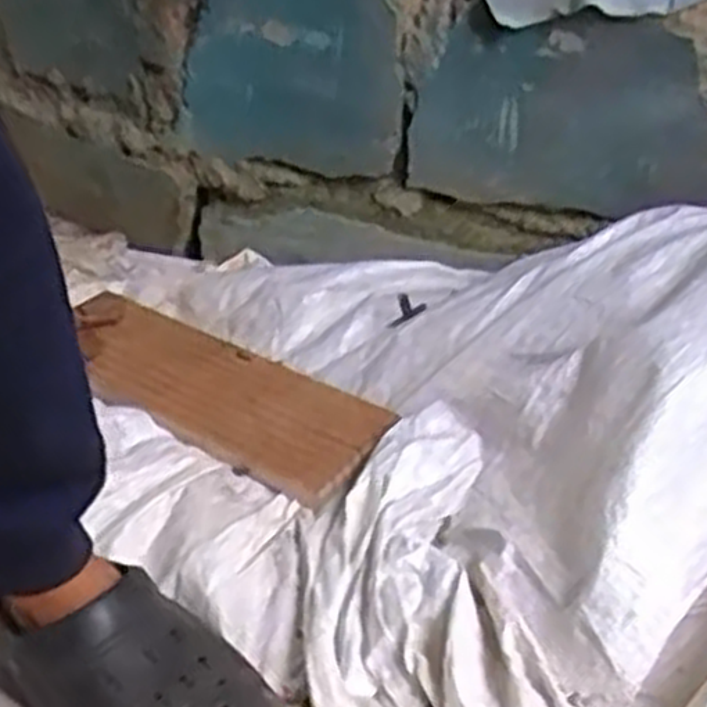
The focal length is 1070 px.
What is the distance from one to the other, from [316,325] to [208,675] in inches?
16.96

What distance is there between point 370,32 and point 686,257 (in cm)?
34.8

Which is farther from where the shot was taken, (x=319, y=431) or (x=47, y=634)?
(x=319, y=431)

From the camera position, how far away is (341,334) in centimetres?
102.1

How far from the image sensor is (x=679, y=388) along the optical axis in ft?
2.545

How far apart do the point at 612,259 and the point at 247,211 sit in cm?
40.4

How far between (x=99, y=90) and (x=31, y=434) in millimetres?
650

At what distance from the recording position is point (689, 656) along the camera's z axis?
0.730m

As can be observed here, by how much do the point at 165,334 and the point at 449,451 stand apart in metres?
0.337

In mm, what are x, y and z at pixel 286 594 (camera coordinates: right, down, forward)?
(-50, 181, 812)

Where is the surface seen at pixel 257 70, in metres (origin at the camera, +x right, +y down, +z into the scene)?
(-0.092, -0.273, 1.030)

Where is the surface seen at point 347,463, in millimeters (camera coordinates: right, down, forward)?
(-5, 91, 888)

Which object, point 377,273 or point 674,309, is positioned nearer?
point 674,309

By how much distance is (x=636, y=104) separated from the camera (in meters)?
0.928

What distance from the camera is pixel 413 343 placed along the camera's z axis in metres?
0.961

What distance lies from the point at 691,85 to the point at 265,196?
43.5 cm

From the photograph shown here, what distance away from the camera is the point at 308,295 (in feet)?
3.463

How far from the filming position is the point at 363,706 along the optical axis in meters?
0.716

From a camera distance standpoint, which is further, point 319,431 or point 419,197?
point 419,197

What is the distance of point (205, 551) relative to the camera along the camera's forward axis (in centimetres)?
80.6

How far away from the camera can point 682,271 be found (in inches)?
33.97

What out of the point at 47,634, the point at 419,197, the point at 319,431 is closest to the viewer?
the point at 47,634

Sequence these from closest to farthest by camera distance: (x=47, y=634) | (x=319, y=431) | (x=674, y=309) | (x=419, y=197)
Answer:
(x=47, y=634) → (x=674, y=309) → (x=319, y=431) → (x=419, y=197)
